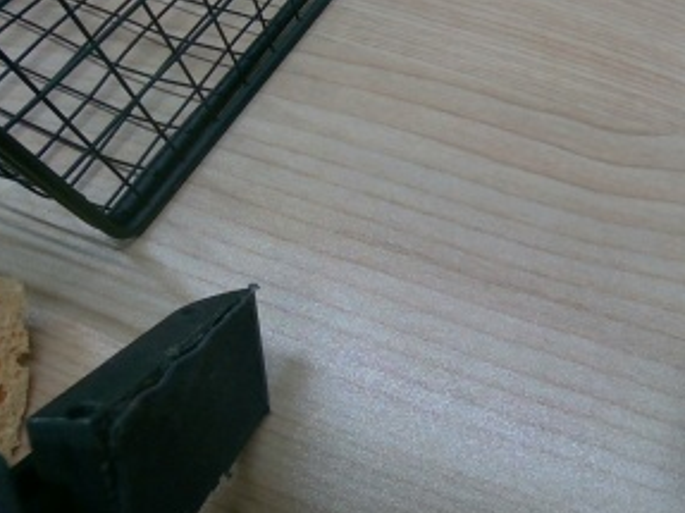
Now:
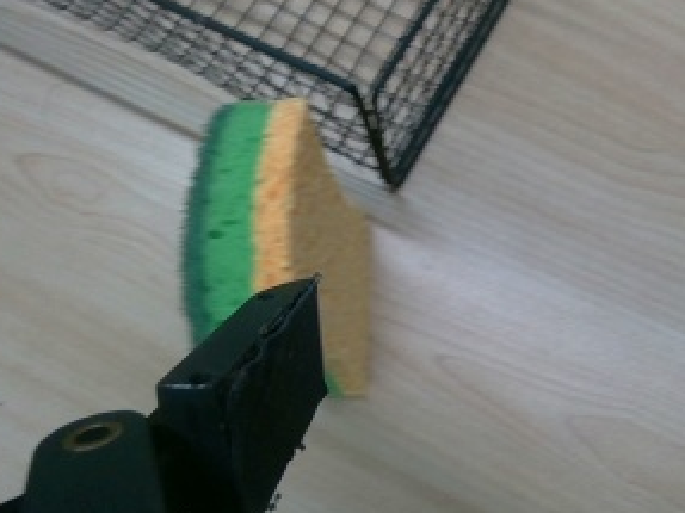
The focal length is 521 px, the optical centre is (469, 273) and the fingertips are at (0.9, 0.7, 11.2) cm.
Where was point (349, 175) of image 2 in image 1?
[38, 219]
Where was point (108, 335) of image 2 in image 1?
out of view
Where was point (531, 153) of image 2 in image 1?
[414, 155]
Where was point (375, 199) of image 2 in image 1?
[87, 261]
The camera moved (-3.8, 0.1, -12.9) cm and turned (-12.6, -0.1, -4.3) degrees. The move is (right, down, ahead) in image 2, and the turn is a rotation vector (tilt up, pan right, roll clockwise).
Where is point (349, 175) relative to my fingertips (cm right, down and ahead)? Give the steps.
In image 1: (38, 219)
Lens distortion: small
Corrected for the turn = (38, 219) rotated by (12.6, 0.1, 4.3) degrees = (25, 64)
Parallax in x = 25 - 349 = -324 px
Pixels from centre = 25 - 469 = -444 px
Depth = (focal length * move right - pixels from centre * move ahead) / parallax = (521 * (-3.8) - (-444) * (-12.9)) / (-324) = (-1979.8 - 5727.6) / (-324) = -7707.4 / (-324) = 23.8 cm
Right of the camera = (x - centre x) * depth / focal length = (349 - 469) * 23.8 / 521 = -5.5 cm
Down from the camera = (y - centre y) * depth / focal length = (175 - 273) * 23.8 / 521 = -4.5 cm
From the fingertips = (right, down, depth) - fingertips = (-5.5, -4.5, 23.8) - (0.9, 0.7, 11.2) = (-6.4, -5.2, 12.6) cm
Between the fingers? no
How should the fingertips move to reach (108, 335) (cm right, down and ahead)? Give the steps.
In image 1: out of view, so can't triangulate
Depth by eye: about 21.8 cm
Right of the camera: about -15.3 cm
Down from the camera: about 2.6 cm
From the fingertips = (right, down, depth) - fingertips = (-15.3, 2.6, 21.8) - (0.9, 0.7, 11.2) = (-16.2, 1.9, 10.6) cm
Between the fingers? no
